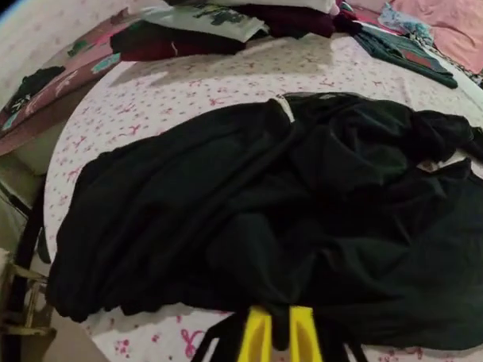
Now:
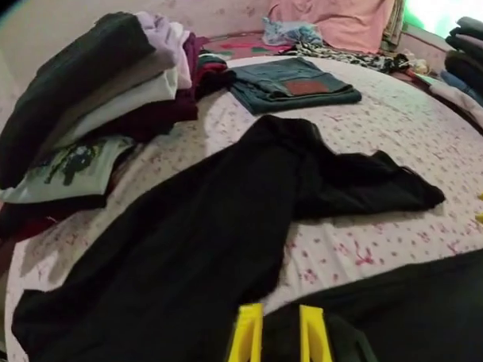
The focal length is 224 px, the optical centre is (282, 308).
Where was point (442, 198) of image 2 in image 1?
out of view
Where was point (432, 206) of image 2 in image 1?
out of view
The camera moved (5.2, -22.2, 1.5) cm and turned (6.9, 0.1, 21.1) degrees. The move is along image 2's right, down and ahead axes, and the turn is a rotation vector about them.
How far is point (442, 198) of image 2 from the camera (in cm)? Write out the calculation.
Same point in image 1: out of view, so can't triangulate
Estimated depth ≈ 29.3 cm
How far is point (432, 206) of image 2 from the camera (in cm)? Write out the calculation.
Same point in image 1: out of view, so can't triangulate
Estimated depth ≈ 30.2 cm
